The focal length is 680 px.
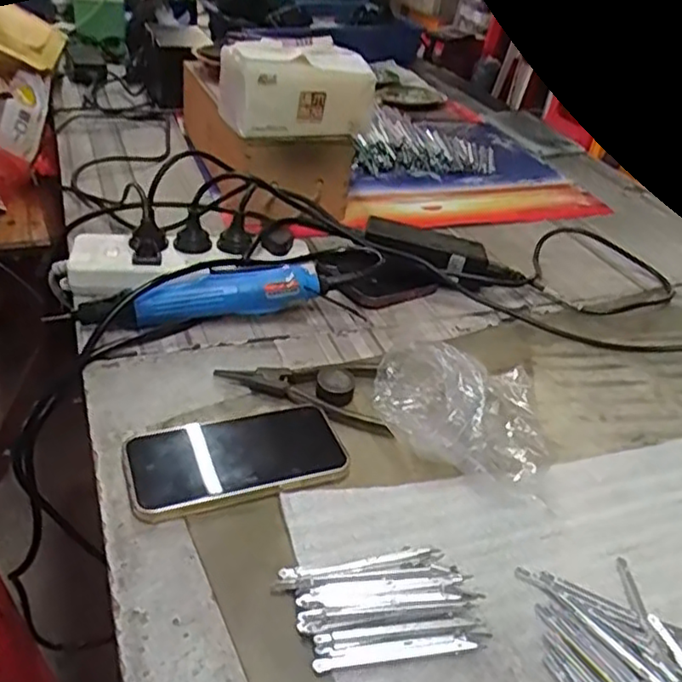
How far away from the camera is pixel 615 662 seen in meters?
0.37

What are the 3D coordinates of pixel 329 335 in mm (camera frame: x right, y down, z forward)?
(-10, -5, 605)

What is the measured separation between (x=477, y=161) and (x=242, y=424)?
1.957ft

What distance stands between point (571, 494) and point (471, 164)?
56.2 centimetres

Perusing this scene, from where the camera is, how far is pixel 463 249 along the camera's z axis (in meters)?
0.68

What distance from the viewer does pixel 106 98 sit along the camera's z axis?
0.96 meters

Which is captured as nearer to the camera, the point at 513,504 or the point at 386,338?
the point at 513,504

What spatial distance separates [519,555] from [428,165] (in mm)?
601

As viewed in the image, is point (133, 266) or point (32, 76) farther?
point (32, 76)

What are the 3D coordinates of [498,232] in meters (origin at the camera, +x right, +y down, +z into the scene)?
(0.184, -0.126, 0.793)

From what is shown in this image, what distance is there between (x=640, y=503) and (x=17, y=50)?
81.0 centimetres

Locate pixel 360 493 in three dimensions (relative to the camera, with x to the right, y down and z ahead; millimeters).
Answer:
(13, 102, 455)

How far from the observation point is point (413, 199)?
85.8cm

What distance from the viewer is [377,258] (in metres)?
0.62

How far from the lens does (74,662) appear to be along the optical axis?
96.6cm

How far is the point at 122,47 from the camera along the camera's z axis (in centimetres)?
105.0

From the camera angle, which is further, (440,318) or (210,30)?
(210,30)

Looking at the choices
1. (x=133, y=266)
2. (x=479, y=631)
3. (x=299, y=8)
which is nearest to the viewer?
(x=479, y=631)

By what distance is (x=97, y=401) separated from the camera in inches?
19.87

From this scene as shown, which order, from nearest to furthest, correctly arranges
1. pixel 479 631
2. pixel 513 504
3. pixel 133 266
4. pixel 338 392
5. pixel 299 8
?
pixel 479 631, pixel 513 504, pixel 338 392, pixel 133 266, pixel 299 8

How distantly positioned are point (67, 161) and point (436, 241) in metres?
0.45

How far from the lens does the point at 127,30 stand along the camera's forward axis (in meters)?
1.05

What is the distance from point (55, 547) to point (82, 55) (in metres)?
0.78
